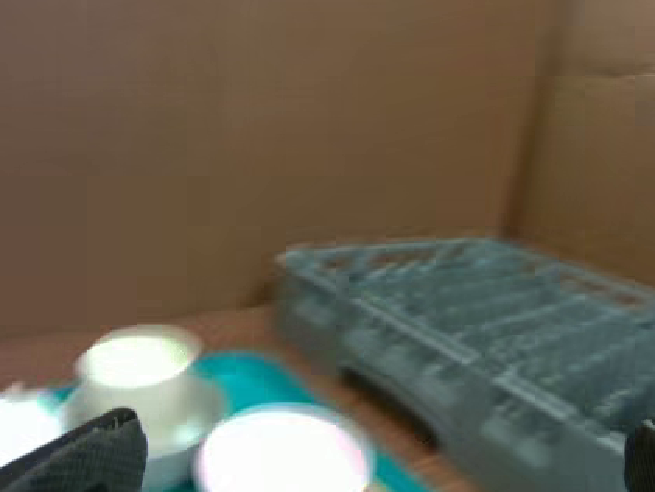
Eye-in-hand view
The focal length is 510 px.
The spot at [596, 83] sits 0.940 m from the camera.
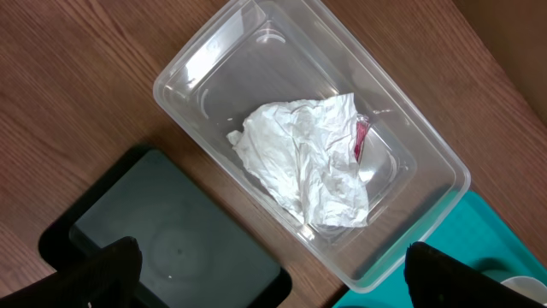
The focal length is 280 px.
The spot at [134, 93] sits 0.359 m from the camera.
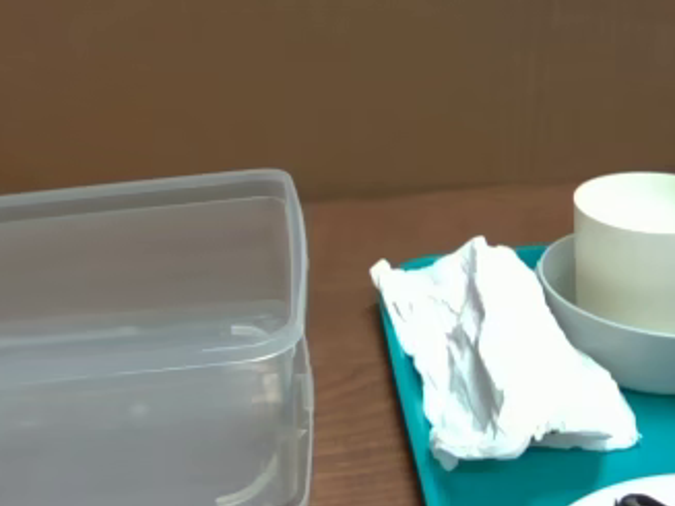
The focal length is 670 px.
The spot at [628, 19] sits 0.556 m from the camera.
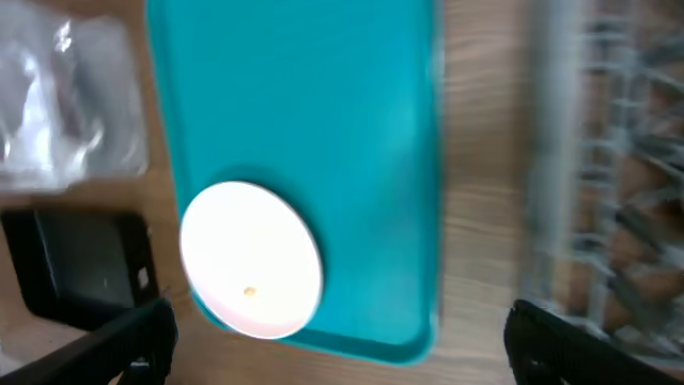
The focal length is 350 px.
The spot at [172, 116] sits 0.400 m from the camera.
